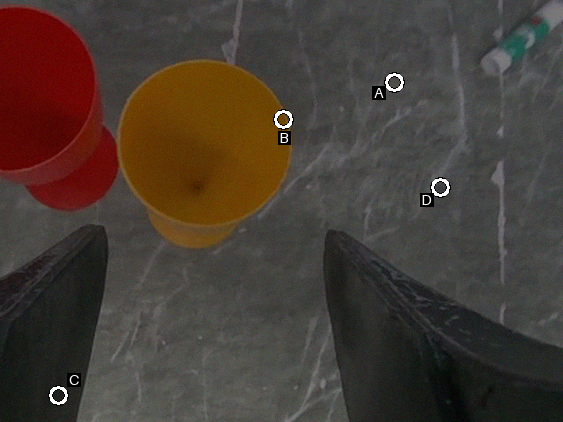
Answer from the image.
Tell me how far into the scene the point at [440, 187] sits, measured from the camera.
45.9 cm
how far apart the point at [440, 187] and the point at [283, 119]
22.5 cm
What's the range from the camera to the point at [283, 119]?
27.2 cm
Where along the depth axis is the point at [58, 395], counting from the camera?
11.0 cm
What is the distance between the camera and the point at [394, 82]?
46.4 cm
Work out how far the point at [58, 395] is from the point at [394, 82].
40.4 cm
